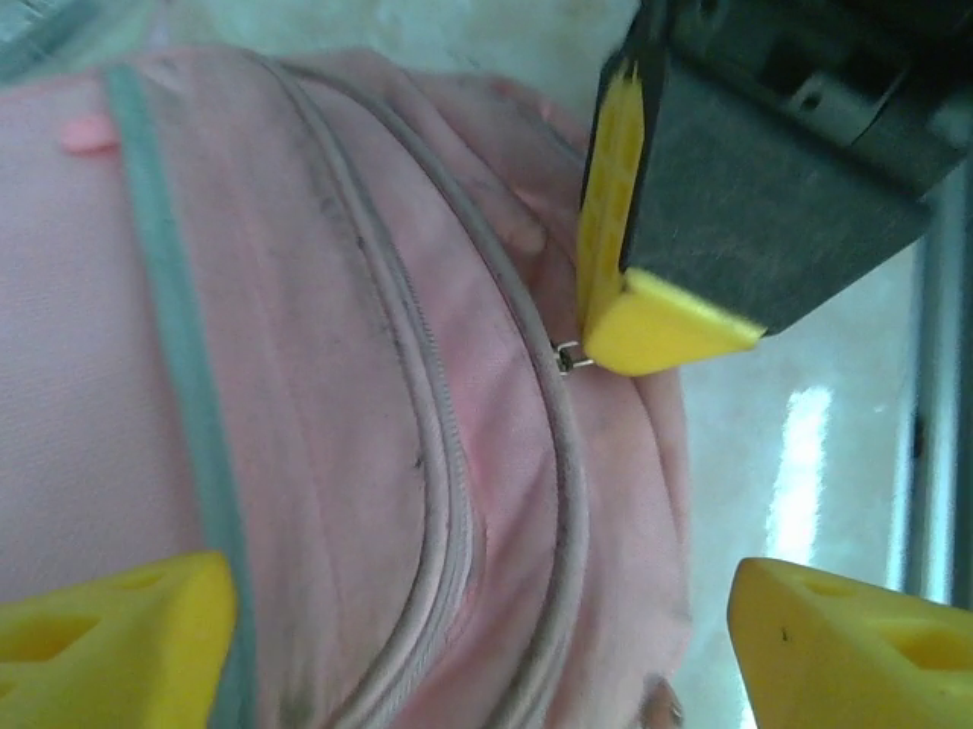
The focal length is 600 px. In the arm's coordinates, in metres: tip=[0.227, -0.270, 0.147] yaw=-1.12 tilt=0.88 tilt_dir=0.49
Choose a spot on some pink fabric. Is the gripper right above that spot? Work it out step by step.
Pink fabric: pixel (335, 395)
Going straight down, the gripper lands at: (491, 603)
Offset right in the image ~ -0.038 m
Offset up in the image ~ 0.046 m
Image right, in the arm's axes = (cos(yaw), sin(yaw)) = (cos(-1.12), sin(-1.12)) = (0.436, -0.900)
Image up, in the arm's axes = (-sin(yaw), cos(yaw)) = (0.900, 0.436)
Move = offset right * image right + offset up * image up = -0.038 * (0.436, -0.900) + 0.046 * (0.900, 0.436) = (0.025, 0.054) m
Target = tip + move = (0.227, -0.270) + (0.025, 0.054) = (0.252, -0.216) m
Distance to move = sqrt(0.025**2 + 0.054**2) = 0.060 m
Lined up (within 0.02 m)? 0.060 >= 0.02, so no
